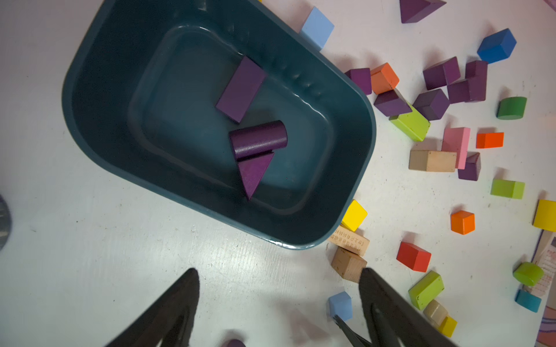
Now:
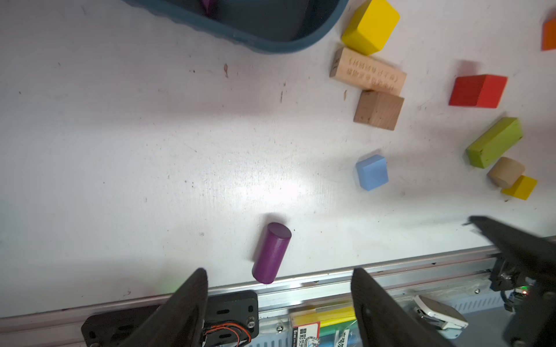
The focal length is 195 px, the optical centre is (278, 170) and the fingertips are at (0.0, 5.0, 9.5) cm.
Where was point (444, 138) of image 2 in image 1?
[393, 282]
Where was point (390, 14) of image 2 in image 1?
[361, 212]
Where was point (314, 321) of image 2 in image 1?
out of view
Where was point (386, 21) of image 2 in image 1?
[358, 216]
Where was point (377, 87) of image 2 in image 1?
[349, 248]
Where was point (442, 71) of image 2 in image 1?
[392, 236]
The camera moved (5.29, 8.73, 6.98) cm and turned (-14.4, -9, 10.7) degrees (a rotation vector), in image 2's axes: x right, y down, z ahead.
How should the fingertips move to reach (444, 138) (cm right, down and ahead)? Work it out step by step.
Same point in image 1: (393, 282)
Lens distortion: small, but non-square pixels can throw off triangulation
Depth by eye ≈ 24.2 cm
Right of the camera ≈ 20.6 cm
Down from the camera ≈ -3.7 cm
From the fingertips = (right, down, depth) − fingertips = (20.6, -3.7, 24.2) − (0.0, 5.0, 9.5) = (20.6, -8.7, 14.7) cm
Between the fingers? no
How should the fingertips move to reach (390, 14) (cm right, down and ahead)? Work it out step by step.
Same point in image 1: (361, 212)
Lens distortion: small, but non-square pixels can throw off triangulation
Depth by eye ≈ 16.2 cm
Right of the camera ≈ 9.3 cm
Down from the camera ≈ -12.2 cm
From the fingertips = (right, down, depth) − fingertips = (9.3, -12.2, 16.2) − (0.0, 5.0, 9.5) = (9.3, -17.2, 6.7) cm
Between the fingers? no
